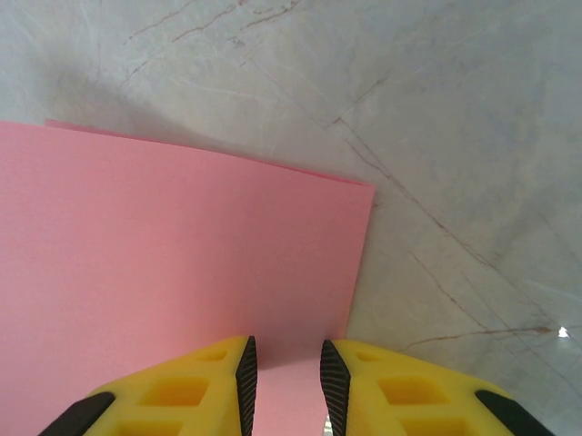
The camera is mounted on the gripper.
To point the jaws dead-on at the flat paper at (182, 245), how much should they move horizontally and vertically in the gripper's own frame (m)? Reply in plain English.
Needs 0.028 m to the left and 0.026 m up to point at the flat paper at (182, 245).
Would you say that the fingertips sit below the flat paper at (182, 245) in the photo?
Yes.
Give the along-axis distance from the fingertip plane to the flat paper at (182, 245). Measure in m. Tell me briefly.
About 0.012 m, forward only.
